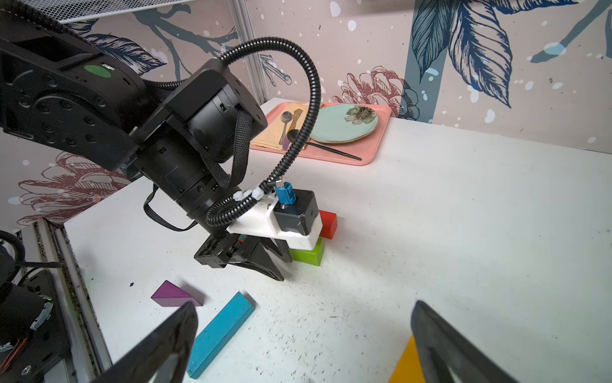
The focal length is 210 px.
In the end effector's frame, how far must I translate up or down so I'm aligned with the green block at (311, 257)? 13.4 cm down
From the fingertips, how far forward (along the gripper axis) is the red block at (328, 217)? 22.6 cm
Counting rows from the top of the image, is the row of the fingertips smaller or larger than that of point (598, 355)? smaller
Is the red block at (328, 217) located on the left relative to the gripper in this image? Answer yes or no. no
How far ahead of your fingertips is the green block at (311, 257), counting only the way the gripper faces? 17.6 cm
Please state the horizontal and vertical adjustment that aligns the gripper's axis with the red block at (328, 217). 3.6 cm right; 10.3 cm down
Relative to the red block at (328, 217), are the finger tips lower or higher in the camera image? lower
